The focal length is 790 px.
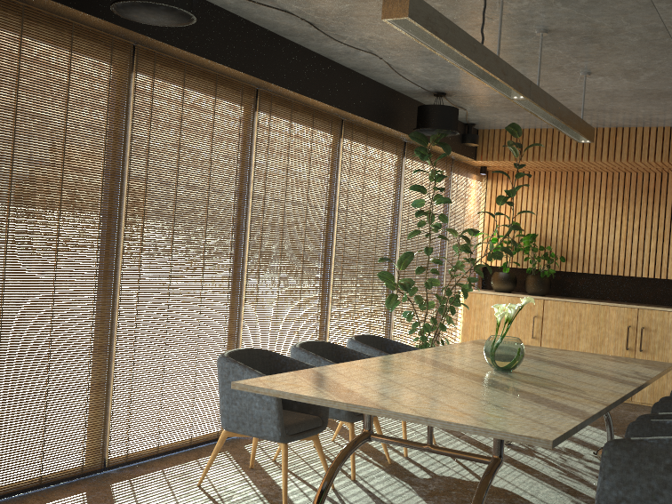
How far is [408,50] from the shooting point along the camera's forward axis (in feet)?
22.6

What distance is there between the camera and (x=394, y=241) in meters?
9.45

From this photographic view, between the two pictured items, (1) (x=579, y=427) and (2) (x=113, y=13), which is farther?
(2) (x=113, y=13)

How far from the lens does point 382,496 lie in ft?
18.2

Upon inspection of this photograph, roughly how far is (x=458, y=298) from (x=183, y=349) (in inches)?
166

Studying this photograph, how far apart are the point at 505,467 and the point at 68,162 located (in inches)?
165

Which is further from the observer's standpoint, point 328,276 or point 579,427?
point 328,276

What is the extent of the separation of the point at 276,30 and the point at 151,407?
3.21m

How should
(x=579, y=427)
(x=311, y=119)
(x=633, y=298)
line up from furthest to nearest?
(x=633, y=298), (x=311, y=119), (x=579, y=427)

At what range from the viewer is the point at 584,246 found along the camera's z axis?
11.1 m

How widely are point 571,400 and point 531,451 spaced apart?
110 inches

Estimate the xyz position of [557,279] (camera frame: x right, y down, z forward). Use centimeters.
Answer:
(324, 40, 1144)

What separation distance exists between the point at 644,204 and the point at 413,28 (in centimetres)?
762

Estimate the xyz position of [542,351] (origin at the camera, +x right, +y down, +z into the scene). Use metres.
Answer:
(1.86, 0.90, 7.06)

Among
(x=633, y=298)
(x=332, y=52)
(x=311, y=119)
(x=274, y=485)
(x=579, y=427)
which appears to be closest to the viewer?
(x=579, y=427)

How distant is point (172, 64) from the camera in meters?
5.99

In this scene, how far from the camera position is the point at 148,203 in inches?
231

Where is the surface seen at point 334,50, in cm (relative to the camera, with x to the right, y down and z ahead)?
(-1, -181, 708)

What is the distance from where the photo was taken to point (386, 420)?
805 cm

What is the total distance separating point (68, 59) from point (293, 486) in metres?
3.29

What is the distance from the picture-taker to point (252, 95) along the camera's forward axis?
684 cm

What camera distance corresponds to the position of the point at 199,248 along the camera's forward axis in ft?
20.9

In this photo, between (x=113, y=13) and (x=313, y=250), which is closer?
(x=113, y=13)
